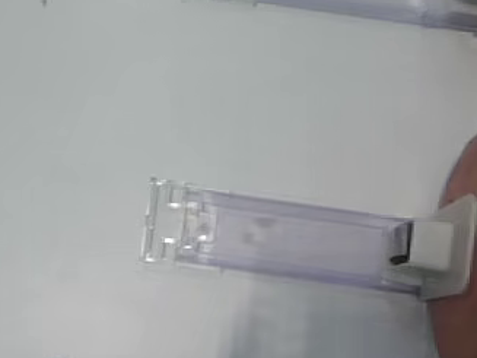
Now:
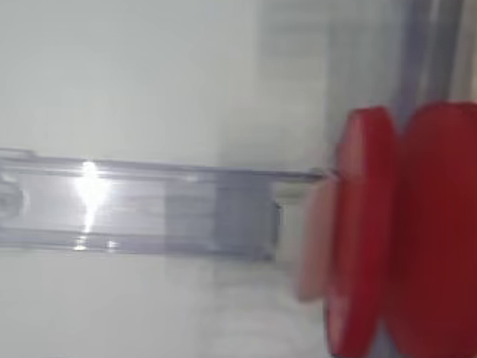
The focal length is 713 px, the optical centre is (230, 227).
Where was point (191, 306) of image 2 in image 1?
[381, 61]
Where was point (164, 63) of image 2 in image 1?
out of view
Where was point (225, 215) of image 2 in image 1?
out of view
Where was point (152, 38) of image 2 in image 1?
out of view
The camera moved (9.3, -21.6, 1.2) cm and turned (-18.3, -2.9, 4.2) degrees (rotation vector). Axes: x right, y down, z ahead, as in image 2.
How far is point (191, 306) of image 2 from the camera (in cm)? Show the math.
Match in image 1: (381, 61)
Lens distortion: small
Without the rotation = (381, 61) rotated by (18.3, 2.9, -4.2) degrees = (420, -227)
Parallax in y = -227 - 306 = -533 px
Pixels from centre = -227 - 227 = -454 px
Depth = (focal length * move down - pixels from centre * move ahead) / parallax = (713 * (-21.6) - (-454) * 1.2) / (-533) = (-15400.8 - (-544.8)) / (-533) = -14856 / (-533) = 27.9 cm
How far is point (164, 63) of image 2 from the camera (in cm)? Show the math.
Match in image 1: out of view, so can't triangulate
Depth by eye: about 26.2 cm
